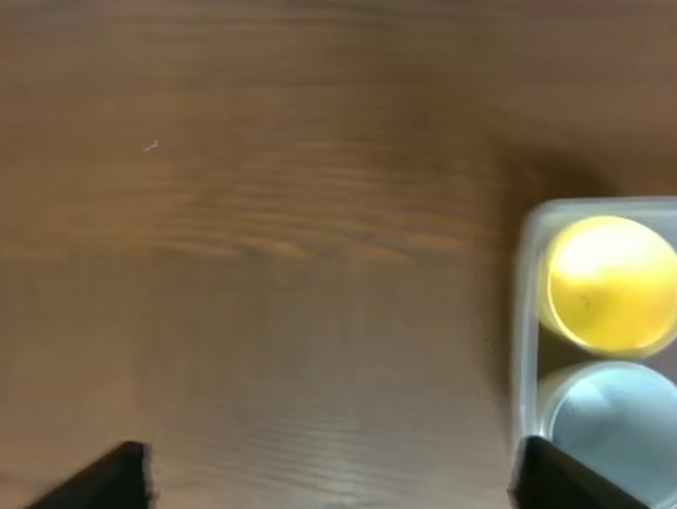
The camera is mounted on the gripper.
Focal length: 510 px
Could you estimate how far the yellow bowl at <613, 281> is from the camera?
Answer:
Approximately 33.5cm.
The yellow bowl at <613, 281>: left or right of the hand?
Answer:
Right.
